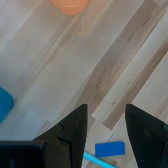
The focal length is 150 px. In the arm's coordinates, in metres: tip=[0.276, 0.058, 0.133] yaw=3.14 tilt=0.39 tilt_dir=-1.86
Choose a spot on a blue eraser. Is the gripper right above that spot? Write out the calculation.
Blue eraser: pixel (109, 148)
Going straight down, the gripper lands at: (91, 99)
Error right in the picture: about 0.030 m
Error up in the picture: about -0.087 m
Picture right, in the arm's axes = (cos(yaw), sin(yaw)) = (cos(3.14), sin(3.14)) = (-1.000, 0.002)
Picture up, in the arm's axes = (-sin(yaw), cos(yaw)) = (-0.002, -1.000)
Move = error right * picture right + error up * picture up = 0.030 * (-1.000, 0.002) + (-0.087) * (-0.002, -1.000) = (-0.030, 0.087) m
New position = tip + move = (0.276, 0.058) + (-0.030, 0.087) = (0.246, 0.145) m
Distance to move = sqrt((-0.030)^2 + 0.087^2) = 0.092 m
Lined up (within 0.02 m)? 0.092 >= 0.02, so no
